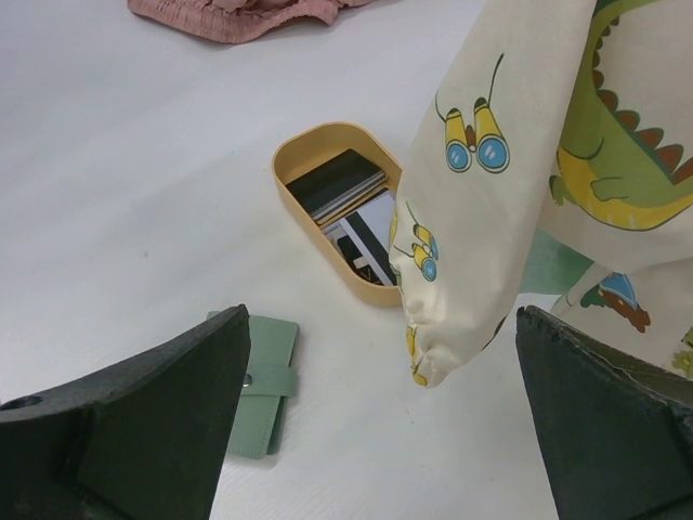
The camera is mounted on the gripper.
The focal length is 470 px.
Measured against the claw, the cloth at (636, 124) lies right.
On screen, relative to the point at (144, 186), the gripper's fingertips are lower.
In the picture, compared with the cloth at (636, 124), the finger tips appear lower.
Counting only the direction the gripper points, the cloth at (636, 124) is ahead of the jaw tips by 3 cm.
